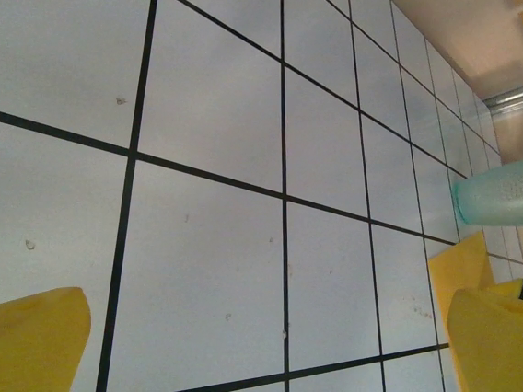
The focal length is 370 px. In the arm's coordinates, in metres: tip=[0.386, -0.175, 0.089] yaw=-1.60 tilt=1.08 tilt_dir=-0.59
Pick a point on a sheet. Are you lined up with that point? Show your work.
Sheet: at (462, 262)
Going straight down, the gripper lands at: (128, 309)
Gap right in the image: about 0.388 m
Gap up in the image: about 0.056 m
Image right, in the arm's axes = (cos(yaw), sin(yaw)) = (cos(-1.60), sin(-1.60)) = (-0.029, -1.000)
Image up, in the arm's axes = (-sin(yaw), cos(yaw)) = (1.000, -0.029)
Move = gap right * image right + gap up * image up = 0.388 * (-0.029, -1.000) + 0.056 * (1.000, -0.029) = (0.045, -0.390) m
New position = tip + move = (0.386, -0.175) + (0.045, -0.390) = (0.431, -0.565) m
Distance to move = sqrt(0.045^2 + (-0.390)^2) = 0.393 m
Lined up (within 0.02 m)? 0.393 >= 0.02, so no
